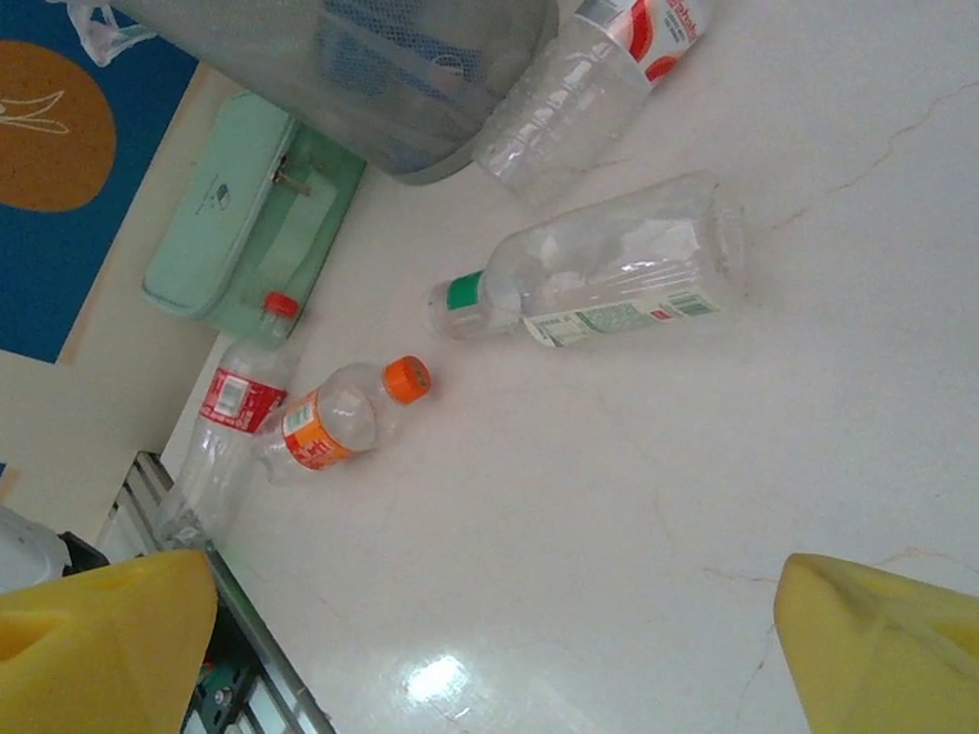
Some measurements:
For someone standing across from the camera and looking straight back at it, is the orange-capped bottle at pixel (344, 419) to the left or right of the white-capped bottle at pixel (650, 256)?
Right
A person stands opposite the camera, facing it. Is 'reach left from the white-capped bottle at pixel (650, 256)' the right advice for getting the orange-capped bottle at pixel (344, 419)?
No
